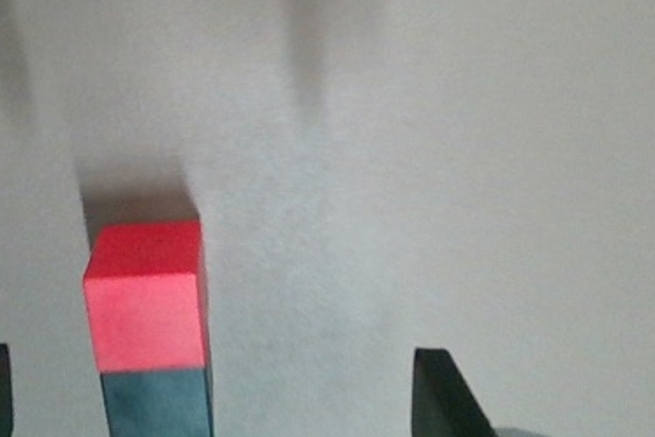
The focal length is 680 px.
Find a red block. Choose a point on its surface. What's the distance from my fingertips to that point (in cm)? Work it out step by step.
Where the fingertips would meet: at (214, 390), depth ≈ 16.4 cm
Red block: at (143, 279), depth ≈ 17.3 cm
Ahead = object depth - fingertip depth = 17.3 - 16.4 = 0.9 cm
Right of the fingertips ≈ -1.8 cm
Down from the fingertips ≈ -2.5 cm
Straight-line distance = √(ahead² + right² + down²) = √(0.9² + (-1.8)² + (-2.5)²) = 3.2 cm
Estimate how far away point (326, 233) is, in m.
0.22
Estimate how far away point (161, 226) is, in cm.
20.9
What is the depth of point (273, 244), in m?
0.22
